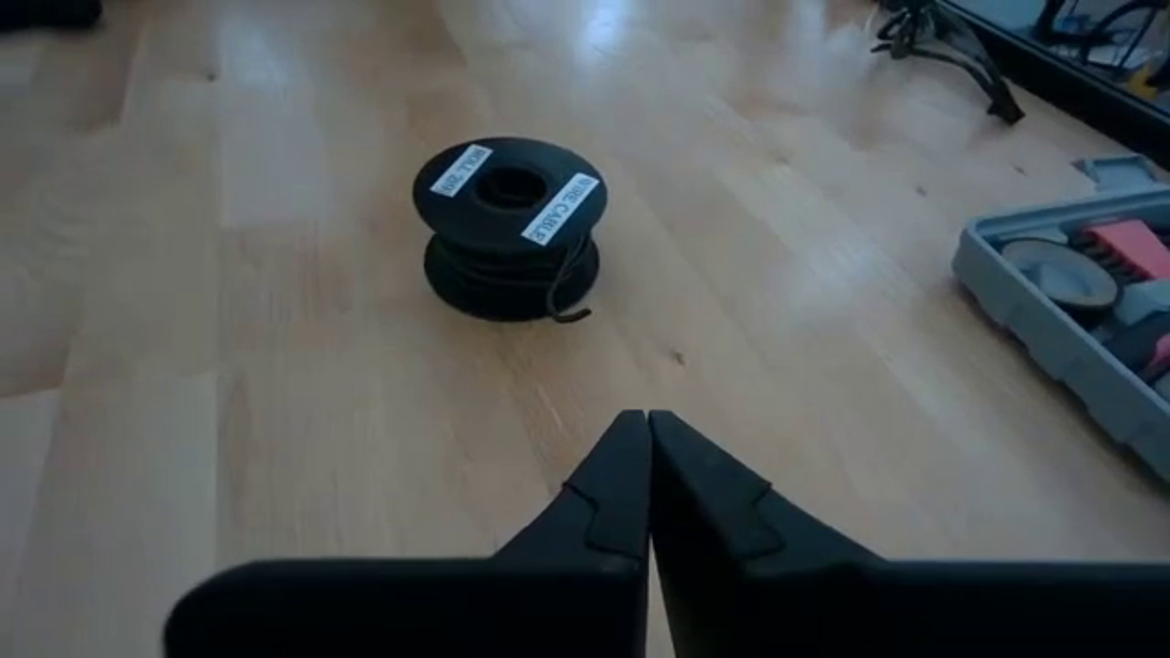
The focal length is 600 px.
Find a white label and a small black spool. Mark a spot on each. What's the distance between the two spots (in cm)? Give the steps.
White label: pixel (558, 211), depth ≈ 20.3 cm
Small black spool: pixel (509, 192), depth ≈ 21.5 cm
Difference across the image ≈ 2.0 cm
Depth difference = 21.5 − 20.3 = 1.2 cm
Straight-line distance = √(difference across the image² + depth difference²) = √(2.0² + 1.2²) = 2.3 cm
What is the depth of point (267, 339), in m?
0.20
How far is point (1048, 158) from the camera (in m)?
0.33
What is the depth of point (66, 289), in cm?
20.5
